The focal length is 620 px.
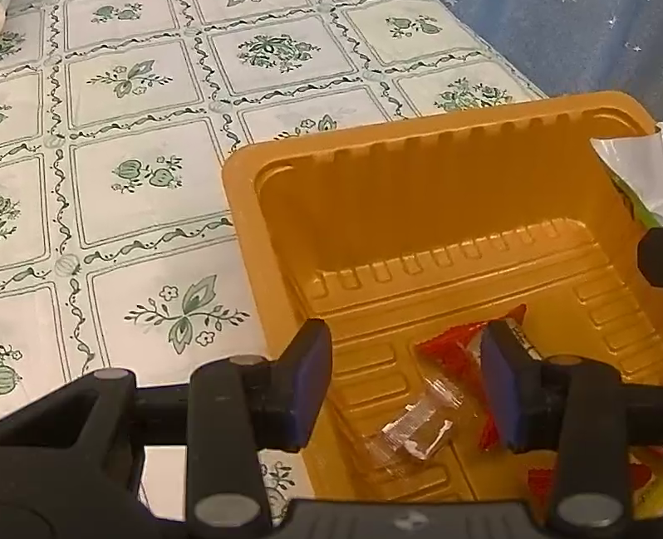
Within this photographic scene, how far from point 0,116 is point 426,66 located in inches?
10.94

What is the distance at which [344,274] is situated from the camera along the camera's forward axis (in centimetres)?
29.5

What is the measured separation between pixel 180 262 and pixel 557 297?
184 mm

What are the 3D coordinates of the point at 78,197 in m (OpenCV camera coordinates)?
(-0.134, -0.034, 0.309)

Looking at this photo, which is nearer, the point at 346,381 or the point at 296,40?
the point at 346,381

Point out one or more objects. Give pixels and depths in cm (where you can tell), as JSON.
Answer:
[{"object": "packet", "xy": [660, 172], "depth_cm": 19.2}, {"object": "clear wrapped candy", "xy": [414, 430]}, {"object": "green-patterned tablecloth", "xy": [95, 89], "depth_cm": 35.9}, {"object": "orange plastic tray", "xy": [261, 188], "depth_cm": 25.0}, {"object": "red wrapped candy", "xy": [464, 351]}]

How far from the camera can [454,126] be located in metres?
0.267

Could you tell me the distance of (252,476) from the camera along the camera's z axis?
0.073 meters

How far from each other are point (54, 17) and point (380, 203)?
1.005 feet

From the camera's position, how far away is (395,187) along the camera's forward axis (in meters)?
0.274

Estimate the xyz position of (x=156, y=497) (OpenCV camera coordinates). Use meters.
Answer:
(-0.070, 0.090, 0.228)

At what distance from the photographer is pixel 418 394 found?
0.261m

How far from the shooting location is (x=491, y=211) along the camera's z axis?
303 mm

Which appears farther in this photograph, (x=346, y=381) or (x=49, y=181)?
(x=49, y=181)

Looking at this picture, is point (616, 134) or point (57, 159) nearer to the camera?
point (616, 134)

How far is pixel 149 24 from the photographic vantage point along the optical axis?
1.328 ft

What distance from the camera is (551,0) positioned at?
737 millimetres

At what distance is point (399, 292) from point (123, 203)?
0.147 metres
